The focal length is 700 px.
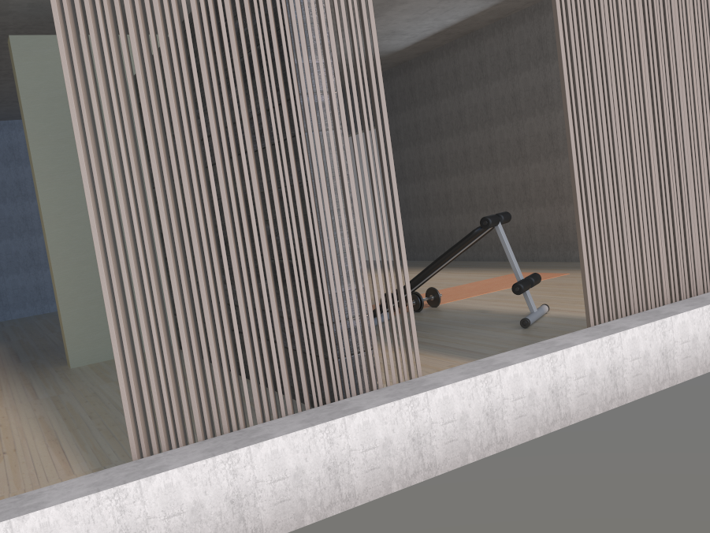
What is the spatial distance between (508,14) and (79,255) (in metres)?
5.20

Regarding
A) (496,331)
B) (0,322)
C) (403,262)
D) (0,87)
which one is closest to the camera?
(403,262)

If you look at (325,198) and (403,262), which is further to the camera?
(403,262)

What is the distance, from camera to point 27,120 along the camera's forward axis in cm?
524

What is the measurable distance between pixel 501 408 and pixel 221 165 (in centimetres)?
136

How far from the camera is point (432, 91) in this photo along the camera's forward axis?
9.20m

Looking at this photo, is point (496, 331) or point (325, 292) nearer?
point (325, 292)

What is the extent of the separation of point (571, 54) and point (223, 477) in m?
2.29

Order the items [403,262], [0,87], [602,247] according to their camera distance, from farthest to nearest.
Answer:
[0,87] > [602,247] > [403,262]

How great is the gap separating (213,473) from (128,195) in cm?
89

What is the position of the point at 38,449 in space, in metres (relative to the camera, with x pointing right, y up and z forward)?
(-1.51, -0.88, 3.35)

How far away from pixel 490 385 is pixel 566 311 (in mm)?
2464

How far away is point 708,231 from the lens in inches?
139

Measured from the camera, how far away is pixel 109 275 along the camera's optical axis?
2.17 m

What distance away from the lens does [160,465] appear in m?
2.09

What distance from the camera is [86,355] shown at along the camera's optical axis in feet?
17.9

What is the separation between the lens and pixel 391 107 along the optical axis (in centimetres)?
1011

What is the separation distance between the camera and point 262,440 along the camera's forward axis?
7.16ft

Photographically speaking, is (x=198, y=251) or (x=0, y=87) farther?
(x=0, y=87)

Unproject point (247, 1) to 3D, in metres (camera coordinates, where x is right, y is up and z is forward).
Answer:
(-0.36, 0.88, 2.35)

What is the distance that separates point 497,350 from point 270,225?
2066mm

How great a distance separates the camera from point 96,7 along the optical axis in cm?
212

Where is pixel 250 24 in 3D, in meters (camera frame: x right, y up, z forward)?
(-0.35, 0.81, 2.35)
